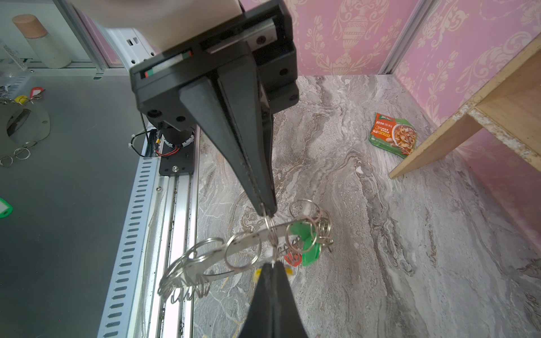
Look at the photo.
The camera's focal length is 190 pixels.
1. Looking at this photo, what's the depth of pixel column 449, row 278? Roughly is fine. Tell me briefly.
I'd say 36 cm.
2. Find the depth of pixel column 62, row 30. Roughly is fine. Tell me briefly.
Maybe 54 cm.
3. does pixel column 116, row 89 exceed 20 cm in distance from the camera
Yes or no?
Yes
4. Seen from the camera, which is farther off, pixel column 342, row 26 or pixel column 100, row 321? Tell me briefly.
Looks like pixel column 342, row 26.
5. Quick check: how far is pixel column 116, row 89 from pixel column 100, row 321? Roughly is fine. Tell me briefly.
Just about 53 cm.
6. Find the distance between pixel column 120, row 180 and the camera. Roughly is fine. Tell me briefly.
It's 40 cm away.
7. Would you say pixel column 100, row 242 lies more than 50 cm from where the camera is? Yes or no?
No
